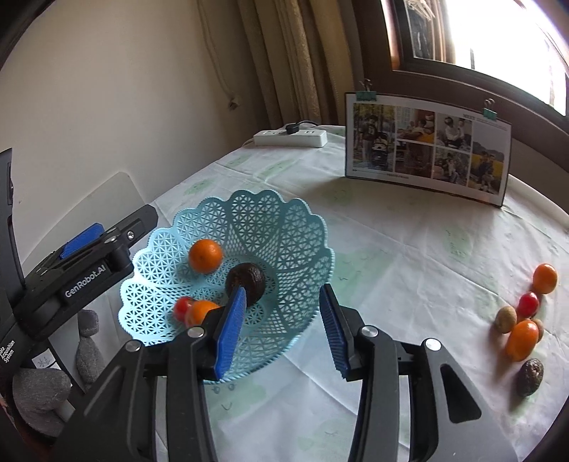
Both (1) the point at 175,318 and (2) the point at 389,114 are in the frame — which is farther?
(2) the point at 389,114

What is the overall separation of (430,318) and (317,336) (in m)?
0.108

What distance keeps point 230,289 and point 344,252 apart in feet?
0.423

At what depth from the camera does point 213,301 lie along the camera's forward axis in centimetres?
21.6

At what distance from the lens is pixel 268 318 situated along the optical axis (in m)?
0.193

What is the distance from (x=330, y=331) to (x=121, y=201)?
78.7 centimetres

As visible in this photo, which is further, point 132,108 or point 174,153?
point 174,153

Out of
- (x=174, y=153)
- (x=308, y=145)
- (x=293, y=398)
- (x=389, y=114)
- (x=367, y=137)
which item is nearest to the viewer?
(x=293, y=398)

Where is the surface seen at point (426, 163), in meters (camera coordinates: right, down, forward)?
(0.224, -0.110, 0.273)

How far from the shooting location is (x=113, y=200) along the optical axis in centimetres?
57.5

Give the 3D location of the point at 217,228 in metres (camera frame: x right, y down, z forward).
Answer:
(-0.084, -0.008, 0.271)

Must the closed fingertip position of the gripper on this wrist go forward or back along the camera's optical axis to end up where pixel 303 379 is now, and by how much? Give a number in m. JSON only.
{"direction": "forward", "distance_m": 0.019}

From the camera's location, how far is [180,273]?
0.242 meters

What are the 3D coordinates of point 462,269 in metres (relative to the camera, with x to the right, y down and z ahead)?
(0.200, 0.039, 0.180)

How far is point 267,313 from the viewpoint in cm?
19.8

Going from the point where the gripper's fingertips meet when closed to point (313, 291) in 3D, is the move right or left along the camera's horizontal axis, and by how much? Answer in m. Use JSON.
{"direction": "right", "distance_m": 0.024}

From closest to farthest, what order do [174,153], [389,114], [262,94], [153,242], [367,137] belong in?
[153,242] < [389,114] < [367,137] < [174,153] < [262,94]

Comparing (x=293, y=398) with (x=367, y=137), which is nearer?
(x=293, y=398)

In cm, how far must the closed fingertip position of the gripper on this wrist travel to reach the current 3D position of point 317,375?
8.4

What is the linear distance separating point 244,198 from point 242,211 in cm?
1.7

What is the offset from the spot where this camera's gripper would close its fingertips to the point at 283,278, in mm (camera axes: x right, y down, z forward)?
(-1, 9, 92)

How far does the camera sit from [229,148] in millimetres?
818

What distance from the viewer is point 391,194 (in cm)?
29.6

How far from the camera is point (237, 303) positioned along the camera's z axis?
99 millimetres

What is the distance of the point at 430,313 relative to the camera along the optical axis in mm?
161

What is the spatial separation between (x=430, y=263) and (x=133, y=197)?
0.821 meters

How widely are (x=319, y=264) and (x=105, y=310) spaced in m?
0.308
